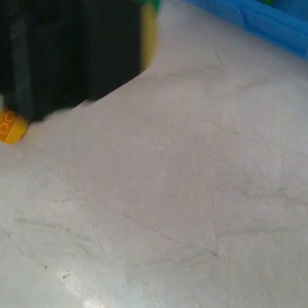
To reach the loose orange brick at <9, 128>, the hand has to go left.
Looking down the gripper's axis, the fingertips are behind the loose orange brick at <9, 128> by 29.9cm.
